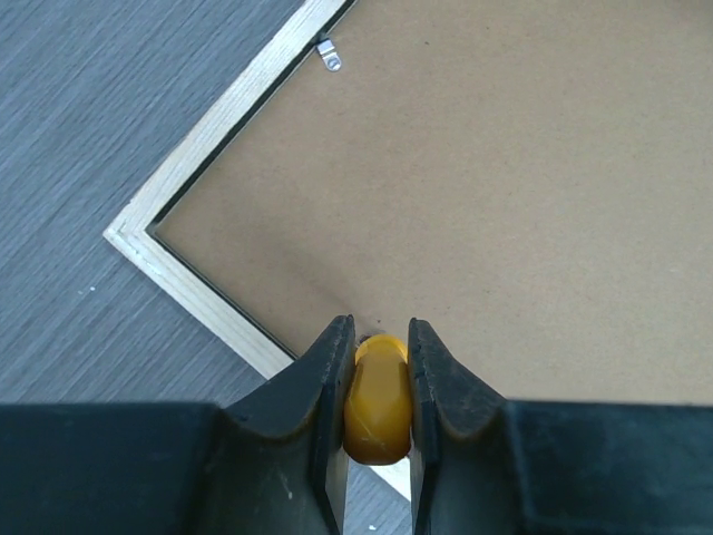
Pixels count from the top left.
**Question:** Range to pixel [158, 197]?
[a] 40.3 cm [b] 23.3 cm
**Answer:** b

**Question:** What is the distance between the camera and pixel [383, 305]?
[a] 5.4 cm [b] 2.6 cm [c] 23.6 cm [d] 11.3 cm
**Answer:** c

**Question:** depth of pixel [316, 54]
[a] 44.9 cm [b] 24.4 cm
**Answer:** b

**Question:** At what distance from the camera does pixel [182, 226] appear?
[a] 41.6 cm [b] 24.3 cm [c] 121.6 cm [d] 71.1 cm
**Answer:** b

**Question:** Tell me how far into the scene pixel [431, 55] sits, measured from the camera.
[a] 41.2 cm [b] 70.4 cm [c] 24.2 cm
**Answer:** c

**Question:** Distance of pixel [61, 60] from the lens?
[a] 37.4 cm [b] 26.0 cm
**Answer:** b

